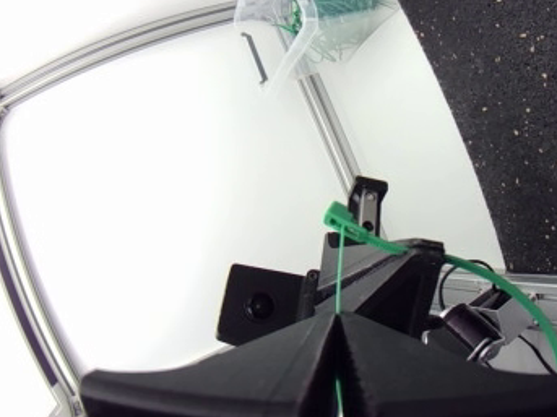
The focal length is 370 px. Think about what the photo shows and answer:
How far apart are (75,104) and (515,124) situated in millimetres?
824

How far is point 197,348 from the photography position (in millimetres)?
737

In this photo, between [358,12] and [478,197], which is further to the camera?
[478,197]

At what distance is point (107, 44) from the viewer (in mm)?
703

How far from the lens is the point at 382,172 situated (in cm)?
71.9

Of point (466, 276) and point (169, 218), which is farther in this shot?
point (169, 218)

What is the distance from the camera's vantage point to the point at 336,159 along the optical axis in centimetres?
80.9

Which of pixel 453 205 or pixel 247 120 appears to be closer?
pixel 453 205

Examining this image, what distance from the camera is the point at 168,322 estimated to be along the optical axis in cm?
72.8

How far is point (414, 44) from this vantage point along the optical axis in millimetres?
484

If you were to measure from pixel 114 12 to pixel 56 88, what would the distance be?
0.220 m

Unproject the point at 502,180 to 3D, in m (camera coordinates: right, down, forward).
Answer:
(0.286, -0.038, 0.412)

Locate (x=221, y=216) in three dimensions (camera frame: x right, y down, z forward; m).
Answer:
(-0.120, 0.017, 0.773)

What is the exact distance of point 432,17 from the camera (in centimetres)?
41.1

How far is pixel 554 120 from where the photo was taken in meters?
0.305

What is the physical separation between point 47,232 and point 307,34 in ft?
2.116

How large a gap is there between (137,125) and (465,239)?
68.2 centimetres
